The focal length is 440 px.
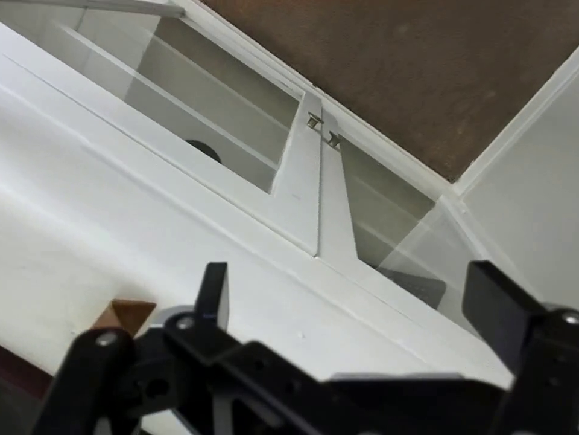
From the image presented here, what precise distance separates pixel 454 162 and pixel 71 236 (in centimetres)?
139.8

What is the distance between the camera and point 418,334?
384 millimetres

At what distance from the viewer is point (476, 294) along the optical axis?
156 mm

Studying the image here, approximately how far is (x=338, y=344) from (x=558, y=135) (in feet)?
3.569

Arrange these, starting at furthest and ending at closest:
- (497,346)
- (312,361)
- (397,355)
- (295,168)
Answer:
(295,168) > (397,355) > (312,361) > (497,346)

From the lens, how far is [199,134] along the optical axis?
0.603 m

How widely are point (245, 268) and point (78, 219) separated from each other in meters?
0.110

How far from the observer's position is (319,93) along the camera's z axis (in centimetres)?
136.7

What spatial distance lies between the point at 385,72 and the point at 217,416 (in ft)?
4.502

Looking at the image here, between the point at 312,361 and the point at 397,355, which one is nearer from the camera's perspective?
the point at 312,361

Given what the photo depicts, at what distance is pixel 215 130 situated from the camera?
0.646m

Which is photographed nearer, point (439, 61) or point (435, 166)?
point (439, 61)

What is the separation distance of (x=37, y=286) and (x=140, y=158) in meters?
0.130

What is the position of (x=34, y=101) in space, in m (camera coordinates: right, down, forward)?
(-0.179, -0.081, 0.301)

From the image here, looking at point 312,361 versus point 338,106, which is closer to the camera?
point 312,361

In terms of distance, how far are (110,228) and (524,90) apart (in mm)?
1377

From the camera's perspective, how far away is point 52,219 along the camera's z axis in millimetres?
225

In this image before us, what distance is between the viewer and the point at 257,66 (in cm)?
126.4

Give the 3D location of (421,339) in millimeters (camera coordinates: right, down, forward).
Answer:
(111, 103, 379)

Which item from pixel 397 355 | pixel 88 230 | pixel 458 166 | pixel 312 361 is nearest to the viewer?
pixel 88 230

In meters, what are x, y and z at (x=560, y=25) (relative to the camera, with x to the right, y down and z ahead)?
(0.723, -0.514, 1.231)

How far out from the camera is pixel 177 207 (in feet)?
1.007

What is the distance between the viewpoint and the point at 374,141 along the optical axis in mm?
1358
